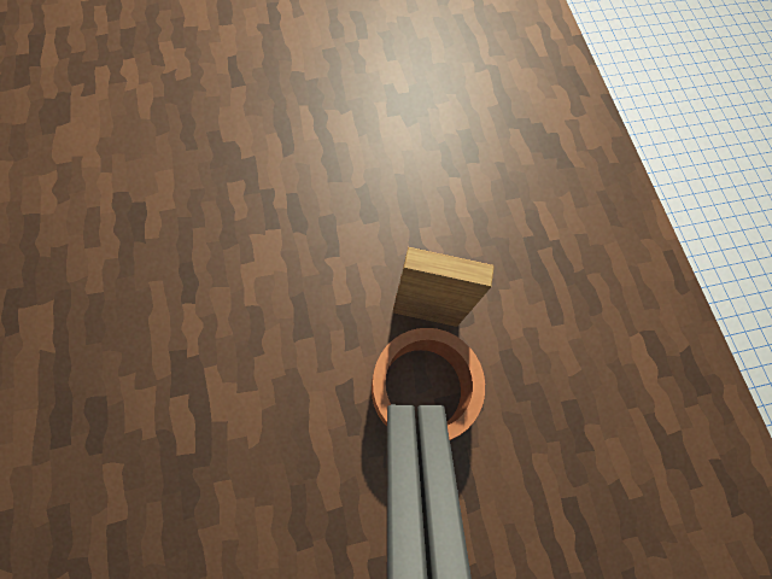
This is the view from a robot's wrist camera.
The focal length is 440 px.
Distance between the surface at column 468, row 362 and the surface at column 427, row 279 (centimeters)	9.4
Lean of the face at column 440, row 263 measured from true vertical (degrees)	90
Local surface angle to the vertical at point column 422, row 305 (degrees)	0
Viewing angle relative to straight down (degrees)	19
